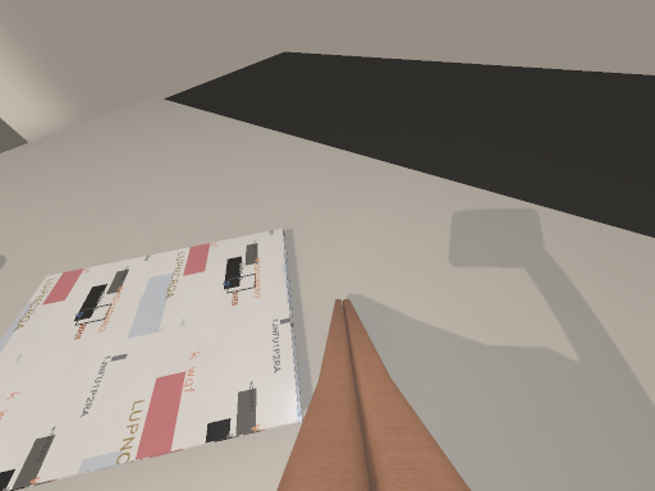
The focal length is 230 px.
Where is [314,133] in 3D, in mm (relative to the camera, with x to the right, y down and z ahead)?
(-140, -1165, 2373)

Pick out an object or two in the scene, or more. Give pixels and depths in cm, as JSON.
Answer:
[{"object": "book", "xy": [149, 359], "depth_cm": 12.9}]

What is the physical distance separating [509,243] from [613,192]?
216.1 centimetres

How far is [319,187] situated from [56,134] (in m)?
0.51

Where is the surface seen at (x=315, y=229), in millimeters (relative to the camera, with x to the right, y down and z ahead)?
(-10, -14, 194)

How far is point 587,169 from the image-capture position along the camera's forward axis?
1.62 metres

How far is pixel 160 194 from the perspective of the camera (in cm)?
24.9

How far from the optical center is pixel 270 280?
155 mm

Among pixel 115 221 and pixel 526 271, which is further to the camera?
pixel 115 221

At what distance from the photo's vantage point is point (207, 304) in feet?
0.48

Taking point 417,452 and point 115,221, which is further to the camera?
point 115,221

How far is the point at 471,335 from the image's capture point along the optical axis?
130mm

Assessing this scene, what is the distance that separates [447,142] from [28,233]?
7.945 ft

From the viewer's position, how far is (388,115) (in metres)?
2.47

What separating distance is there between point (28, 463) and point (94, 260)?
142 mm

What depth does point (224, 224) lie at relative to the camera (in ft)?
0.69

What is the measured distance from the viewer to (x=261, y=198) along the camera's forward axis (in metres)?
0.23

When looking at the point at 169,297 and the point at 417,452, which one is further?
the point at 169,297
